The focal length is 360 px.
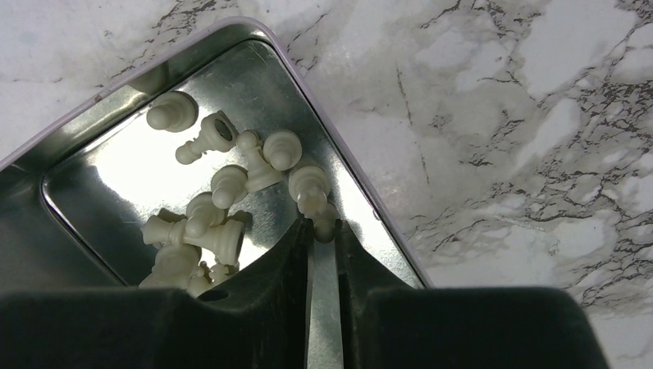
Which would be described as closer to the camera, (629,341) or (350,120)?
(350,120)

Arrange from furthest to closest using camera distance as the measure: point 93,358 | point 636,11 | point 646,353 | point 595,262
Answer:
point 646,353
point 595,262
point 636,11
point 93,358

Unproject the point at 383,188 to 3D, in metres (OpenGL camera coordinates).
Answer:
(0.027, -0.002, -0.167)

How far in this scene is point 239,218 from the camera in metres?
0.162

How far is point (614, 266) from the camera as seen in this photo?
0.195m

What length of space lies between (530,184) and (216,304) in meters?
0.166

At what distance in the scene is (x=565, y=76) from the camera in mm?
163

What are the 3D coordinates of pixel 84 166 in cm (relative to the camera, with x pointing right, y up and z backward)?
(-10.0, 0.8, -14.9)

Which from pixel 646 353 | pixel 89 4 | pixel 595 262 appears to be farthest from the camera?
pixel 646 353

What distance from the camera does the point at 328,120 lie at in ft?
0.511

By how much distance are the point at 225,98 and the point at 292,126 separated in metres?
0.030

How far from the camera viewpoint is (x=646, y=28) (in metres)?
0.161

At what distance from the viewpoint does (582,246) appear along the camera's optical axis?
7.44 inches

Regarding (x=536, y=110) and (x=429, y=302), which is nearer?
(x=429, y=302)

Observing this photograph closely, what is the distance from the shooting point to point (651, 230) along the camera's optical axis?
19.2 cm

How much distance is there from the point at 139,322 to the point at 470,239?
174mm

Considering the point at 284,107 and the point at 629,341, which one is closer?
the point at 284,107

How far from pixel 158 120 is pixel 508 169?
0.518 feet

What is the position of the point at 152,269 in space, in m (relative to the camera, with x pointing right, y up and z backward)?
(-0.073, -0.036, -0.152)

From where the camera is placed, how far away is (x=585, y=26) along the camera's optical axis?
15.7 centimetres

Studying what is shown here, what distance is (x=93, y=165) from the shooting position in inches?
5.87

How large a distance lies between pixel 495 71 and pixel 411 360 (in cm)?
16.0

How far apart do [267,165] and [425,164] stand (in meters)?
0.073
